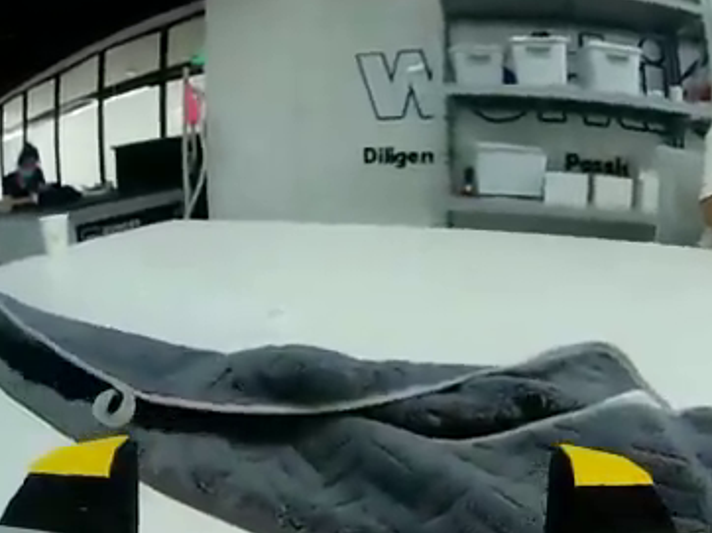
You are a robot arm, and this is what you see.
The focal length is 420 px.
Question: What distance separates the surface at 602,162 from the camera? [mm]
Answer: 2216 millimetres

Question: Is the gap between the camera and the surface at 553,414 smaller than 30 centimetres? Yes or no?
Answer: Yes

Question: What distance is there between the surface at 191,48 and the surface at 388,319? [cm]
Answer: 396.7 centimetres

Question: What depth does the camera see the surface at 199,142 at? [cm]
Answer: 266.5 centimetres

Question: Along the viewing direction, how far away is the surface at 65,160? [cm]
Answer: 424.8 centimetres

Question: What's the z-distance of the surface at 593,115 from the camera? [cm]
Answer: 215.6 centimetres

